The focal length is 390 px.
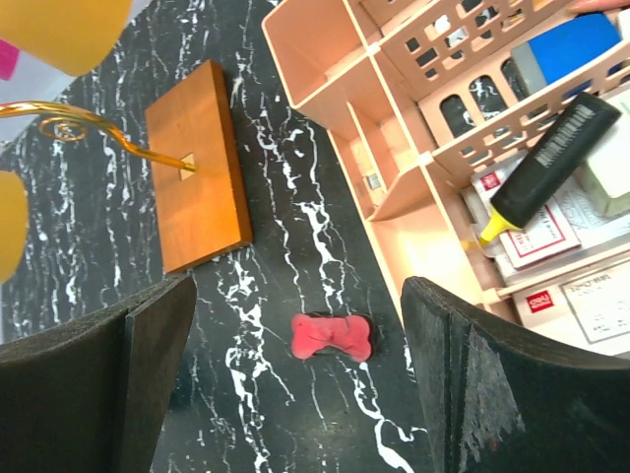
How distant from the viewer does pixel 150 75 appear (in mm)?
517

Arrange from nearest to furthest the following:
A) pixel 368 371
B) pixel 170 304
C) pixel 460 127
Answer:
pixel 170 304 → pixel 460 127 → pixel 368 371

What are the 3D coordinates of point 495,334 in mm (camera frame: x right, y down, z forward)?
(40, 21, 86)

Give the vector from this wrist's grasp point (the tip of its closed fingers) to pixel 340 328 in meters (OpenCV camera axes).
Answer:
(0.027, 0.053, 0.155)

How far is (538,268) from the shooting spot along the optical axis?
23.4 cm

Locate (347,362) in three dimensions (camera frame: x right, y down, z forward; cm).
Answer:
(2.7, 10.1, 32.2)

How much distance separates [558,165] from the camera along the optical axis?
199 millimetres

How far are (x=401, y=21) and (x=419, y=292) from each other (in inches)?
10.80

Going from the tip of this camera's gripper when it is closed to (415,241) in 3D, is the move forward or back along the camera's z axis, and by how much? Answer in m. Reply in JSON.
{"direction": "forward", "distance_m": 0.126}

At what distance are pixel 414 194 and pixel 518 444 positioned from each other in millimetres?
199

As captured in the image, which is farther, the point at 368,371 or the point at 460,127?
the point at 368,371

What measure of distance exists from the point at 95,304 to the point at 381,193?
17.69 inches

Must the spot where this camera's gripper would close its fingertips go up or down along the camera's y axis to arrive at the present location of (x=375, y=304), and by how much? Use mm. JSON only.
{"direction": "down", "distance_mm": 36}

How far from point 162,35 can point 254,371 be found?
1.458 ft

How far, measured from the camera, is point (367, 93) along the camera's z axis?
270 mm

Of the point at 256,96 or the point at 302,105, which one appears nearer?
the point at 302,105

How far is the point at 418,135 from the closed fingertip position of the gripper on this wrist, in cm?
14.6

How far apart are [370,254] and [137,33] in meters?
0.483

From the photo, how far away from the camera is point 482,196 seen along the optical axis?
250 millimetres

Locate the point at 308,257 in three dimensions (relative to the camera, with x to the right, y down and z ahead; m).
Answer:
(-0.007, 0.016, 0.353)

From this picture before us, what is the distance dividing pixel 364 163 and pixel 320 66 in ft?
0.347

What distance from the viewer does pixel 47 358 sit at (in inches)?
2.69

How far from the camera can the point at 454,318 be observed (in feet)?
0.324

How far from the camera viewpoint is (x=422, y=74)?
0.271m

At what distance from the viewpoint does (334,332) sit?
1.005 feet

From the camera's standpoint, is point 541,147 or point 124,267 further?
point 124,267

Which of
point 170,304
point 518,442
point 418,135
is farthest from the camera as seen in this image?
point 418,135
